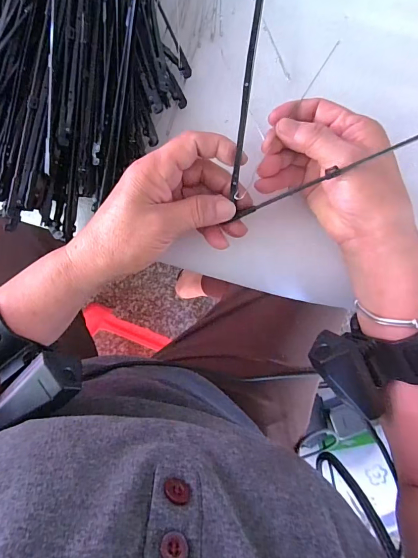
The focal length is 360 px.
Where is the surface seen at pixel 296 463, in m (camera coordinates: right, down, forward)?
(0.053, 0.112, 0.240)

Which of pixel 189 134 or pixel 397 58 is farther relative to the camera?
pixel 397 58

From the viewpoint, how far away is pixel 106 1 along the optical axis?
25.1 cm

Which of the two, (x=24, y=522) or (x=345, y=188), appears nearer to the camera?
(x=24, y=522)

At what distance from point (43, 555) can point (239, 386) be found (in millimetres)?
314

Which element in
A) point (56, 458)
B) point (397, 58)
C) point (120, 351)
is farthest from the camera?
point (120, 351)

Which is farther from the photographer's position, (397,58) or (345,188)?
(397,58)

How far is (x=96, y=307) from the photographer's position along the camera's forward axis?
967 millimetres

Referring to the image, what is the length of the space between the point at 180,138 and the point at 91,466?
0.199 meters

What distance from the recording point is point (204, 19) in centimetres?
30.2

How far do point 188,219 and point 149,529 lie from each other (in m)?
0.168

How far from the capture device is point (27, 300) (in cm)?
24.1

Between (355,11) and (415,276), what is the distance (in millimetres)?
254

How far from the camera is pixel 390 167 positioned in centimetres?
24.5

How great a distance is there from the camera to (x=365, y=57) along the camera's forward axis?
31.8 centimetres

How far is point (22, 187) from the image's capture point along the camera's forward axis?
9.58 inches

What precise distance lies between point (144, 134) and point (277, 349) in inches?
11.47

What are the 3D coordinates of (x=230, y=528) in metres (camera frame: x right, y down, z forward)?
(0.009, 0.116, 0.184)

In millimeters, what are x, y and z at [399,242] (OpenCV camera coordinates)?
(127, -26, 250)

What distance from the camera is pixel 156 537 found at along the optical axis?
17.3cm

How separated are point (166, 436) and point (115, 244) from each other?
0.123m

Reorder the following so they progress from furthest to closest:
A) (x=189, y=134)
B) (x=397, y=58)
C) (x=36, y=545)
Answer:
1. (x=397, y=58)
2. (x=189, y=134)
3. (x=36, y=545)

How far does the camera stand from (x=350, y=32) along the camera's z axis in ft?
1.045
